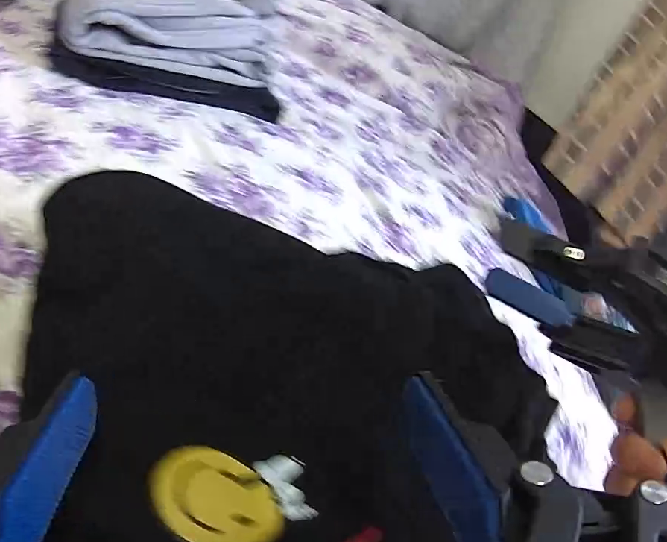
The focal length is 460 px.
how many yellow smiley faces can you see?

Just one

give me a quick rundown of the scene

A bed with a white and purple floral sheet has a black garment with a printed graphic lying in the foreground and a small pile of clothes behind it. Gripper jaws with blue pads reach in from the bottom, and another gripper with part of a hand shows on the right. A patterned tan fabric hangs in the upper right corner.

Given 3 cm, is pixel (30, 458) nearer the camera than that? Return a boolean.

false

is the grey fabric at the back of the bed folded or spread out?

It's folded and stacked on top of something dark.

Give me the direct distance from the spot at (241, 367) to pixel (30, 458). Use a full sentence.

The straight-line distance between the spot at (241, 367) and pixel (30, 458) is 10.0 cm.

